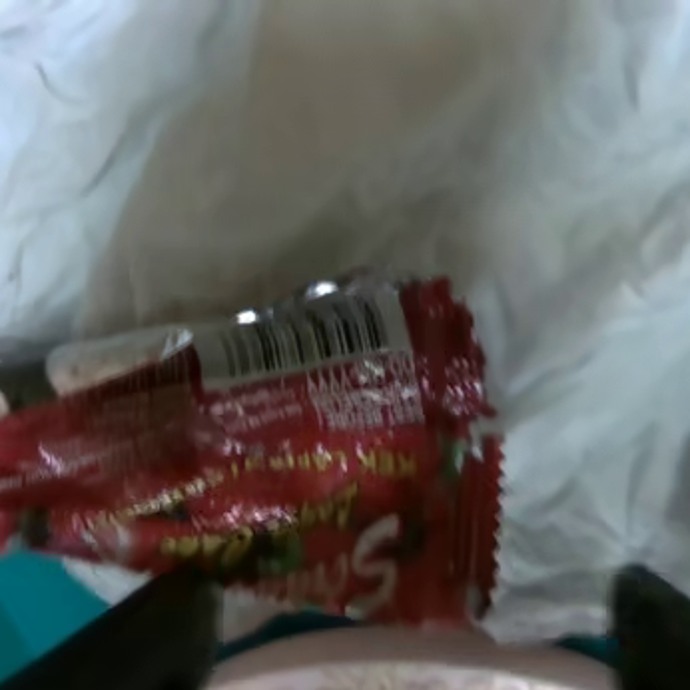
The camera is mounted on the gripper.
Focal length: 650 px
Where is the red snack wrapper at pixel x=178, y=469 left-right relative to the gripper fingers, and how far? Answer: left 3.4 cm
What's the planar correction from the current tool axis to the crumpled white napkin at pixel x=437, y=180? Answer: right 0.4 cm, then up 5.2 cm
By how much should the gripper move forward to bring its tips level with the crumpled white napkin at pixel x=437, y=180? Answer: 4.0 cm
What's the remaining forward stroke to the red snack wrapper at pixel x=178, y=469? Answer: 0.7 cm
